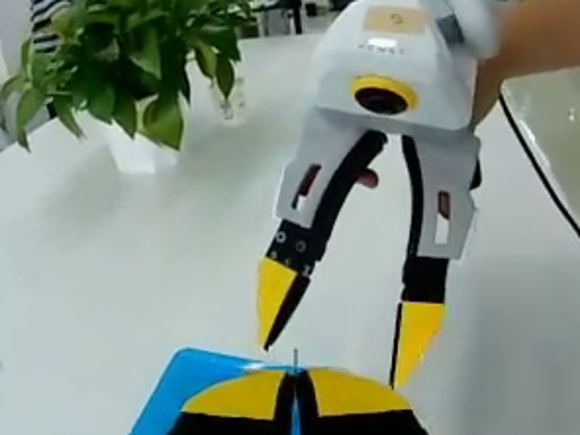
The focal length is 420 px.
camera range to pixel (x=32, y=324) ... 0.373 metres
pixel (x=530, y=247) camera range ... 0.388 metres
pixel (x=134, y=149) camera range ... 0.621 metres
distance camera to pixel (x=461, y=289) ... 0.359 metres
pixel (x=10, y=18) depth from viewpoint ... 2.223 metres
